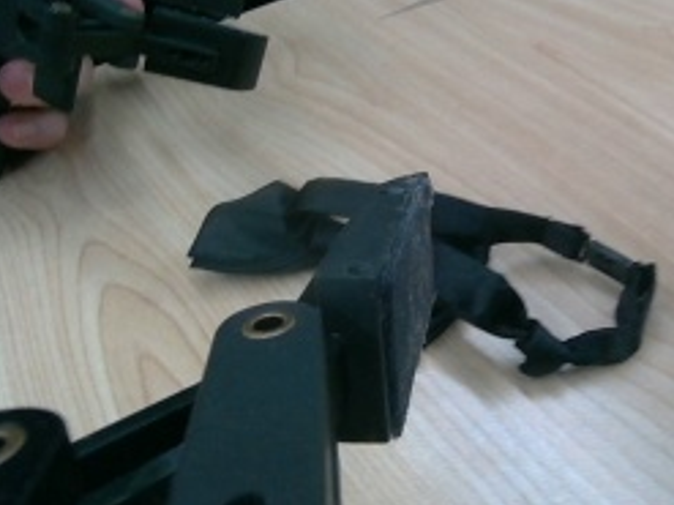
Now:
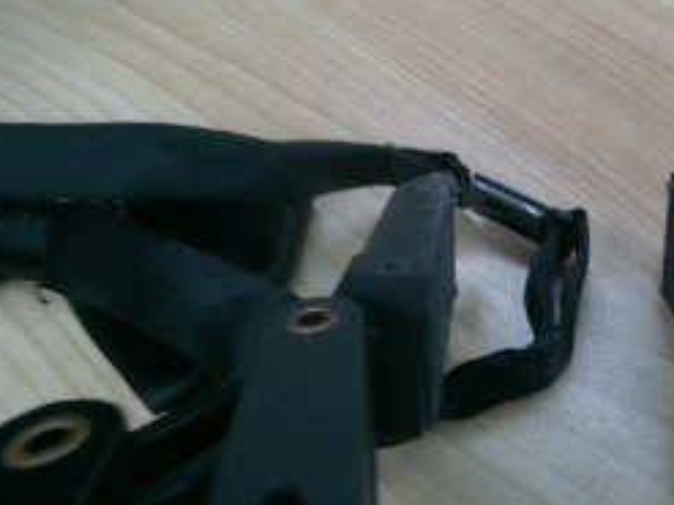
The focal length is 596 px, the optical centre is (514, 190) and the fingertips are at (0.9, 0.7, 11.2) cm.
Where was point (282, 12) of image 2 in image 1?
[466, 140]
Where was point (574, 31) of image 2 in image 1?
[650, 173]
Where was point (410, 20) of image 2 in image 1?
[547, 154]
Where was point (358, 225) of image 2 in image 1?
[515, 265]
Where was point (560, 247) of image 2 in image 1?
[639, 288]
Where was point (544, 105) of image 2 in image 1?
[630, 213]
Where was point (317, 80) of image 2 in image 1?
[489, 182]
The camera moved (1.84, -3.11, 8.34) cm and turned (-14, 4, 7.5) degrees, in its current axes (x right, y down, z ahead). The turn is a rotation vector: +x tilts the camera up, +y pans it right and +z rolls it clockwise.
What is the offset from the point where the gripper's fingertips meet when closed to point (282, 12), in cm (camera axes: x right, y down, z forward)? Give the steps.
Same point in image 1: (466, 140)
Lens distortion: small
Without the rotation = (466, 140) rotated by (14, -4, -7.5) degrees = (404, -3)
Parallax in x = 404 − 282 = 122 px
Pixels from centre = 404 − 514 = -110 px
Depth = (focal length × move right − pixels from centre × move ahead) ÷ parallax = (596 × 1.84 − (-110) × 8.34) ÷ 122 = (1096.64 − (-917.4)) ÷ 122 = 2014.04 ÷ 122 = 16.5 cm
Right of the camera = (x − centre x) × depth ÷ focal length = (282 − 514) × 16.5 ÷ 596 = -6.4 cm
Down from the camera = (y − centre y) × depth ÷ focal length = (12 − 190) × 16.5 ÷ 596 = -4.9 cm
Offset = (right, down, depth) − fingertips = (-6.4, -4.9, 16.5) − (0.9, 0.7, 11.2) = (-7.3, -5.6, 5.3) cm
If I closed now, would that point be between the fingertips? no
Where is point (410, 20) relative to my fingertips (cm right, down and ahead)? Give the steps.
Same point in image 1: (547, 154)
Lens distortion: small
Without the rotation = (547, 154) rotated by (14, -4, -7.5) degrees = (491, 2)
Parallax in x = 491 − 410 = 81 px
Pixels from centre = 491 − 514 = -23 px
Depth = (focal length × move right − pixels from centre × move ahead) ÷ parallax = (596 × 1.84 − (-23) × 8.34) ÷ 81 = (1096.64 − (-191.82)) ÷ 81 = 1288.46 ÷ 81 = 15.9 cm
Right of the camera = (x − centre x) × depth ÷ focal length = (410 − 514) × 15.9 ÷ 596 = -2.8 cm
Down from the camera = (y − centre y) × depth ÷ focal length = (20 − 190) × 15.9 ÷ 596 = -4.5 cm
Offset = (right, down, depth) − fingertips = (-2.8, -4.5, 15.9) − (0.9, 0.7, 11.2) = (-3.7, -5.2, 4.7) cm
If I closed now, would that point be between the fingertips? no
